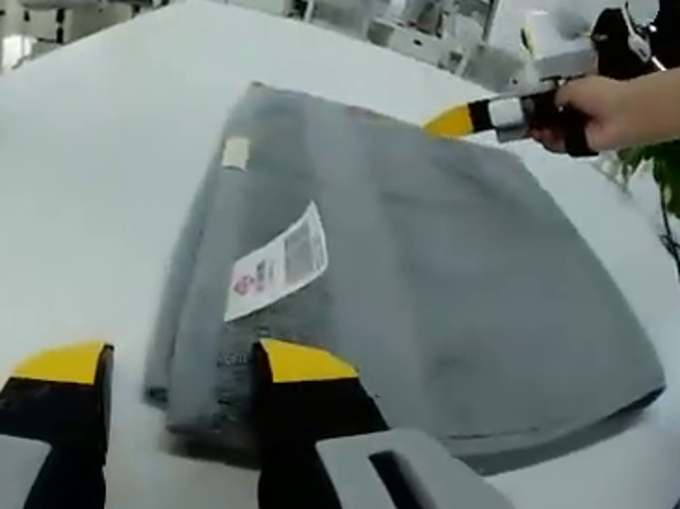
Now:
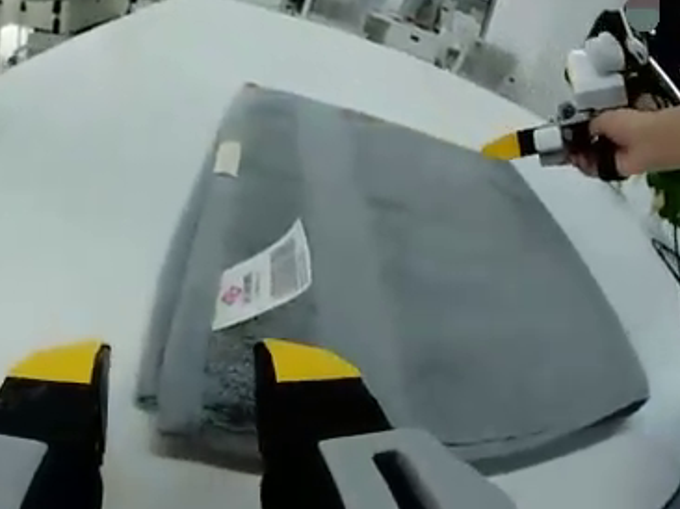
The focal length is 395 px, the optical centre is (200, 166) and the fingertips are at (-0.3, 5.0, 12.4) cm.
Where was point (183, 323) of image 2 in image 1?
[192, 316]
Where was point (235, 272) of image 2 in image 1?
[247, 261]
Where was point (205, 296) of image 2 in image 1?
[215, 287]
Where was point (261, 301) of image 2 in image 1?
[275, 288]
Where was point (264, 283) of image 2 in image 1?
[278, 269]
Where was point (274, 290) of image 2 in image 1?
[288, 276]
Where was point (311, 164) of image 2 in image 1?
[320, 160]
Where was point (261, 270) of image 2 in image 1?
[274, 257]
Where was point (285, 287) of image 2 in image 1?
[300, 272]
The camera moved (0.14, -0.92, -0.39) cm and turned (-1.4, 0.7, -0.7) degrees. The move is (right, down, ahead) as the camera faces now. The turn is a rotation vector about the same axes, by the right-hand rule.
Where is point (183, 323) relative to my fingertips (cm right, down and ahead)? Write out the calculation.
Same point in image 1: (192, 316)
Lens distortion: too large to triangulate
Depth ≈ 15.2 cm
Right of the camera ≈ -0.7 cm
Down from the camera ≈ 6.4 cm
From the fingertips = (right, down, depth) − fingertips = (-0.7, 6.4, 15.2) − (-0.3, 5.0, 12.4) = (-0.4, 1.4, 2.8) cm
Would the fingertips close on that exact spot? no
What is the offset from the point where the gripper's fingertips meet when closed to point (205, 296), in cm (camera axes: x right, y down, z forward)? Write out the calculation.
Same point in image 1: (215, 287)
Lens distortion: small
Without the rotation = (215, 287) rotated by (1.4, -0.7, 0.7) degrees = (209, 277)
Shift in y = 277 − 296 = -19 px
Pixels from centre = 277 − 166 = 111 px
Depth = (focal length × move down − pixels from centre × move ahead) / shift = (395 × (-0.92) − 111 × (-0.39)) / (-19) = (-363.4 − (-43.29)) / (-19) = -320.11 / (-19) = 16.8 cm
Right of the camera ≈ 0.2 cm
Down from the camera ≈ 5.7 cm
From the fingertips = (right, down, depth) − fingertips = (0.2, 5.7, 16.8) − (-0.3, 5.0, 12.4) = (0.5, 0.7, 4.4) cm
Would the fingertips close on that exact spot? no
